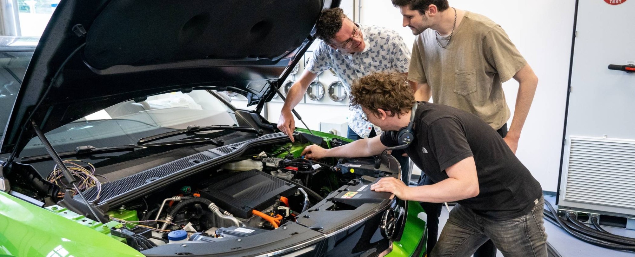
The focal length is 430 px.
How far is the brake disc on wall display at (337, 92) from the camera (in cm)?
526.2
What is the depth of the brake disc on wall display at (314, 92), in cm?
541.4
